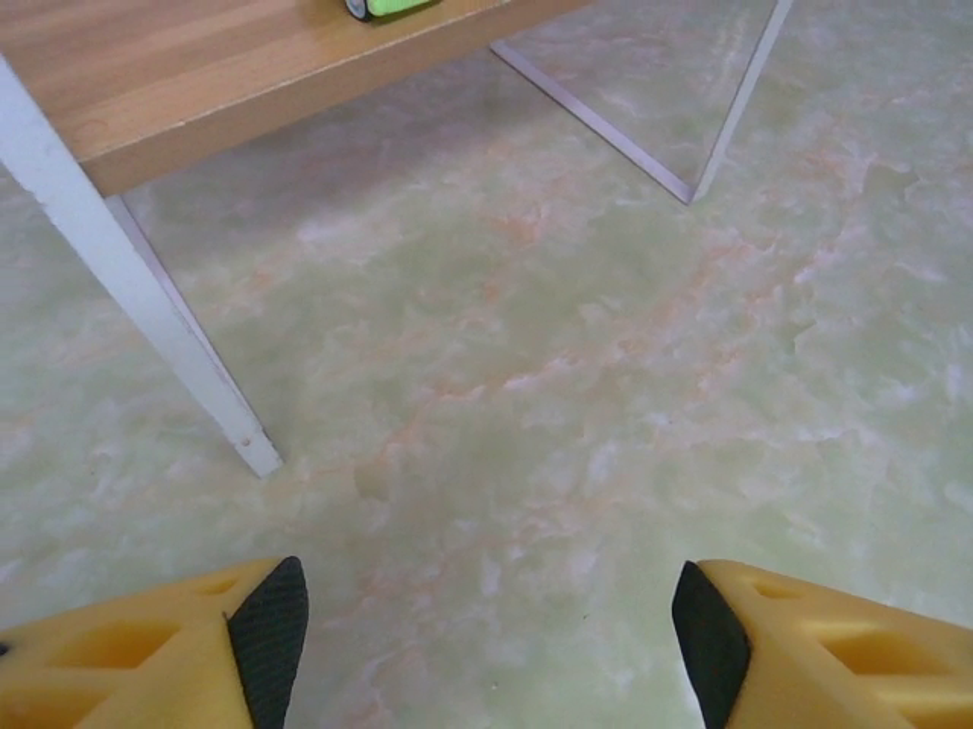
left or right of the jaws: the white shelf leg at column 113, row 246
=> left
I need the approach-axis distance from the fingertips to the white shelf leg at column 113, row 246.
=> 0.070 m
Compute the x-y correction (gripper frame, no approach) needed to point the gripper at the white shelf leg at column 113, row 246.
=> left 0.094 m, up 0.027 m
